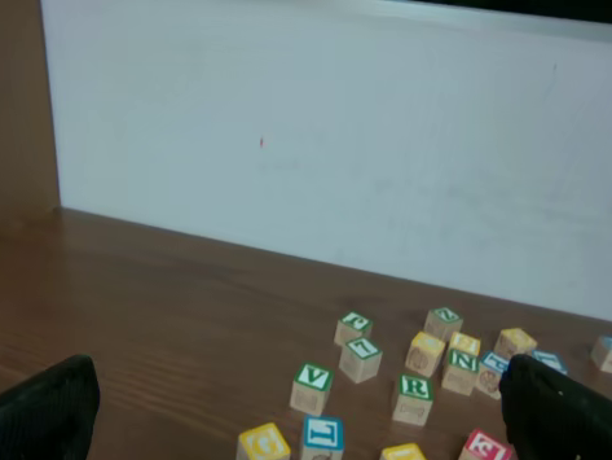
- Which one is deeper in the image, point (365, 233) or point (80, 277)?
A. point (365, 233)
B. point (80, 277)
- A.
- In terms of distance to the camera, which is greater: point (483, 345) or point (483, 249)?
A. point (483, 345)
B. point (483, 249)
- B.
- Estimate the distance from the camera to point (342, 22).
A. 291 mm
B. 544 mm
C. 156 mm
- B.
- What is the depth value of point (447, 131)?
A. 566 mm
B. 1042 mm
- A.
- What distance separates point (545, 157) from the camera?
A. 555 mm
B. 256 mm
- A.
- How far are point (80, 277) and point (342, 22) from each other?
A. 469 mm
B. 226 mm
C. 109 mm
- A.
- How long would a straight line from point (545, 157) to point (483, 345) be?
A. 120 mm
B. 258 mm
- B.
